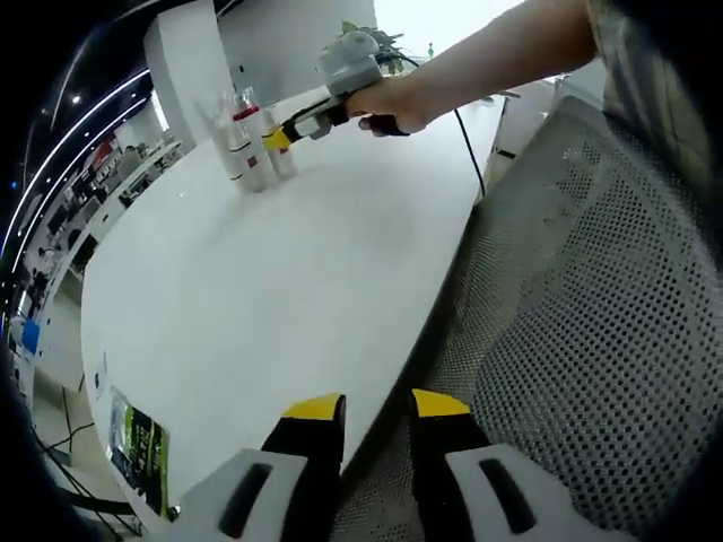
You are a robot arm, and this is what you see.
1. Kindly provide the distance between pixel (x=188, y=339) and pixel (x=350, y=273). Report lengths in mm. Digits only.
182
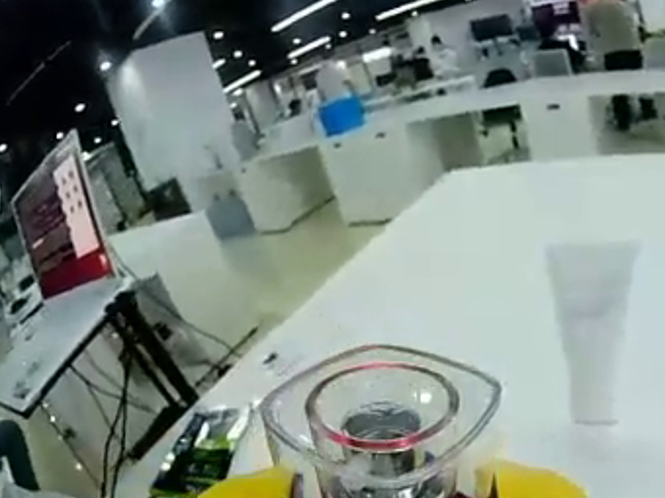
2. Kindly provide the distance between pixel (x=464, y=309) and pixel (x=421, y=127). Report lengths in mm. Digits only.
2426
